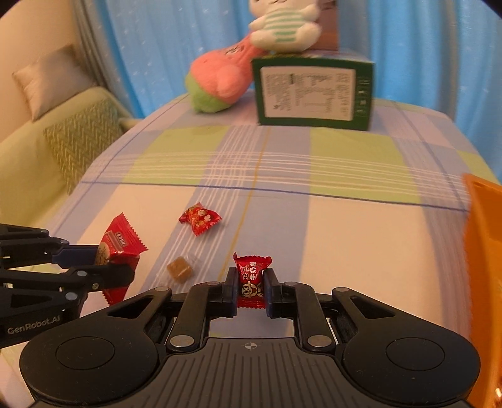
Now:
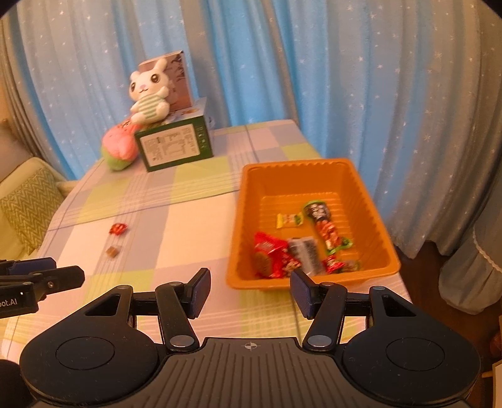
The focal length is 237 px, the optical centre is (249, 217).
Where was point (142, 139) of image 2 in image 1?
[264, 70]
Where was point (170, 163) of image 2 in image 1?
[301, 120]
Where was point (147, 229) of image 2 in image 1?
[264, 239]
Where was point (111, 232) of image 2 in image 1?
[185, 221]
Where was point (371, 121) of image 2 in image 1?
out of view
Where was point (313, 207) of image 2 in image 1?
out of view
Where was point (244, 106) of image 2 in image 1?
[387, 77]
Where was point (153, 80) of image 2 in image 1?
out of view
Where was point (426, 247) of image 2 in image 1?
out of view
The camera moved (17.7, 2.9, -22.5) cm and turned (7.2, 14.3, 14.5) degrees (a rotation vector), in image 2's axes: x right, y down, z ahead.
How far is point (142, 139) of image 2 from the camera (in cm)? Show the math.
Same point in image 1: (264, 70)
Lens distortion: too large to triangulate
Depth by eye ≈ 57.2 cm
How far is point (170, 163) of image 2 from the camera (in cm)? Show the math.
Same point in image 1: (301, 120)
Lens distortion: too large to triangulate
Depth by eye ≈ 62.8 cm
